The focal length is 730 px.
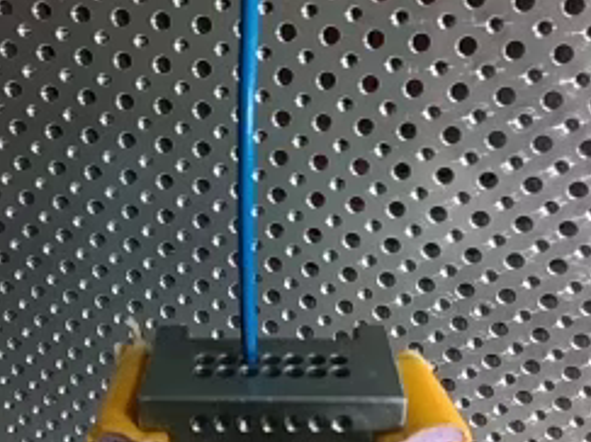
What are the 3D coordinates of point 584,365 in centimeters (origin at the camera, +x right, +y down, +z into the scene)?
(15.0, 7.5, 38.5)

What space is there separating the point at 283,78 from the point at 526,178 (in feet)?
0.41

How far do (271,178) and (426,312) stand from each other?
0.356ft

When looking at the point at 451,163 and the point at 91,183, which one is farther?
the point at 91,183

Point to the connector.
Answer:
[271, 382]

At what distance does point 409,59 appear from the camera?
0.34 meters

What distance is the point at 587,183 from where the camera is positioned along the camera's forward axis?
13.65 inches

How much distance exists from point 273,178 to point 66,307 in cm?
15.4

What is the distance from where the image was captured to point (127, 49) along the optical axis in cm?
35.7

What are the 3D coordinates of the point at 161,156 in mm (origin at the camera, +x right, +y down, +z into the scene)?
(-69, -33, 377)

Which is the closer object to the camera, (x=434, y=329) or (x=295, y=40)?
(x=295, y=40)

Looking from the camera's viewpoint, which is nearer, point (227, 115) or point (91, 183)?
point (227, 115)

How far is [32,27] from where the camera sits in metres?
0.36

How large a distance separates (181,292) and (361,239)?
0.11 meters

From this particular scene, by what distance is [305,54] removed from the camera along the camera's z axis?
0.35 metres

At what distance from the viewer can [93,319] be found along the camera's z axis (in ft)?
1.40

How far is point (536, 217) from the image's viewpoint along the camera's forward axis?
357 millimetres

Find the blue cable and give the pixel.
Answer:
[249, 139]

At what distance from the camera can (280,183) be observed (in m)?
0.37
